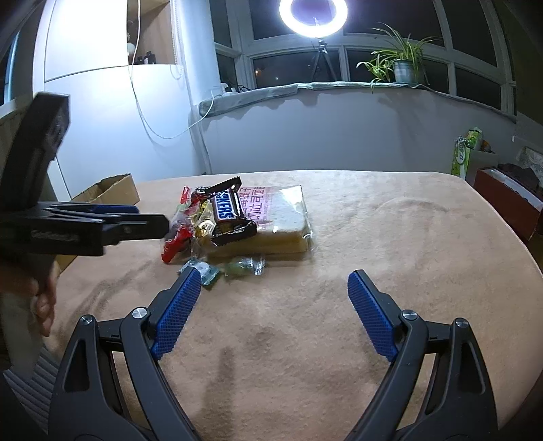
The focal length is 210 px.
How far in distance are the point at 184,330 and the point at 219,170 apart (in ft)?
2.761

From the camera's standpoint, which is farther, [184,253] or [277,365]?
[184,253]

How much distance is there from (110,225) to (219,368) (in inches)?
4.43

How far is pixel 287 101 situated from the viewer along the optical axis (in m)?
0.689

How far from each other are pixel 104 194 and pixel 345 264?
1.332 feet

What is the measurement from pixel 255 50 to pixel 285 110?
3.102 feet

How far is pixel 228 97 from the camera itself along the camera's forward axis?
72.7cm

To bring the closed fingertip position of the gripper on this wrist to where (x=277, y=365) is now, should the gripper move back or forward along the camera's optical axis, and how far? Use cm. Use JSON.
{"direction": "back", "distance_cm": 2.3}

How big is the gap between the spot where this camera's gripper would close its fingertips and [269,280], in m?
0.048

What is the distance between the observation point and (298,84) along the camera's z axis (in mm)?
646

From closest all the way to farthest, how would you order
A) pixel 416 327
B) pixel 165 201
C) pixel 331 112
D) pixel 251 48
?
pixel 416 327
pixel 165 201
pixel 331 112
pixel 251 48

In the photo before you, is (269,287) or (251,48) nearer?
(269,287)

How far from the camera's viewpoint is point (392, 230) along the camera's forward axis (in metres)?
0.203

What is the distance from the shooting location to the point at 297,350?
0.114 metres

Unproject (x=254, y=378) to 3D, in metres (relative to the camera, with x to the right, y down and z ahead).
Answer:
(-0.011, 0.101, 0.100)

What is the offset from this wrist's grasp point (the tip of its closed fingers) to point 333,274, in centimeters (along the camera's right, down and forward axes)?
(5.0, 1.4, 3.8)

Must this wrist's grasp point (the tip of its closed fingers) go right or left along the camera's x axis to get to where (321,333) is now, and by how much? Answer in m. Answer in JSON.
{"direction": "right", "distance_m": 0.032}

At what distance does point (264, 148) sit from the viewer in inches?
31.61

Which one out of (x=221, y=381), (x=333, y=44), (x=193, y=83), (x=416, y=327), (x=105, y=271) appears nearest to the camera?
(x=416, y=327)

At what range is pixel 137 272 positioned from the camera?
195 millimetres

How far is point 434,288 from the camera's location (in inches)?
4.95

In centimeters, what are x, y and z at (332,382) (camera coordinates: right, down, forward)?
(3.5, 10.0, 9.0)

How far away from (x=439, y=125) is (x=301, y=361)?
0.892 m

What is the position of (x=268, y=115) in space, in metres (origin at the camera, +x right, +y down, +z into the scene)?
(-0.013, -0.376, 0.732)

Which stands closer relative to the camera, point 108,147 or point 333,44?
point 108,147

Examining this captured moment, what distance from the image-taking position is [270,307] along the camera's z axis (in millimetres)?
148

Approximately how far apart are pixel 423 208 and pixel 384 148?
0.560 meters
